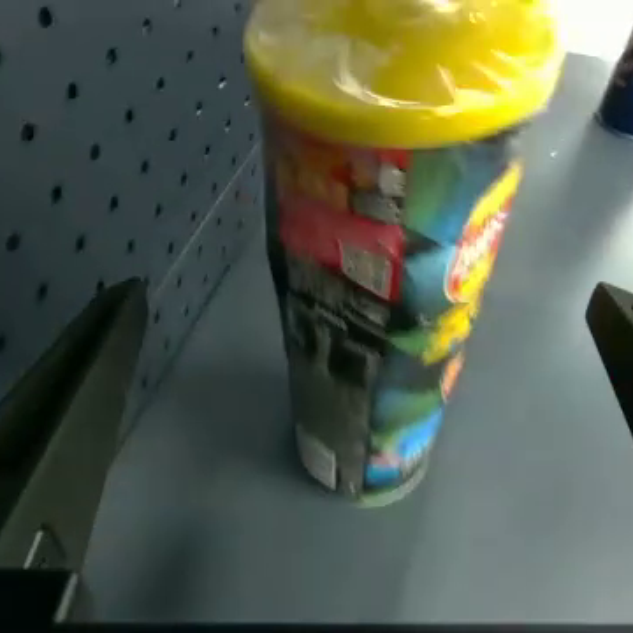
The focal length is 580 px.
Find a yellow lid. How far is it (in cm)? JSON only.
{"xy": [389, 72], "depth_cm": 11.3}
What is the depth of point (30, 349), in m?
0.214
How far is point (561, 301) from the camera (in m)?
0.343
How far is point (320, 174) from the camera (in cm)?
13.1
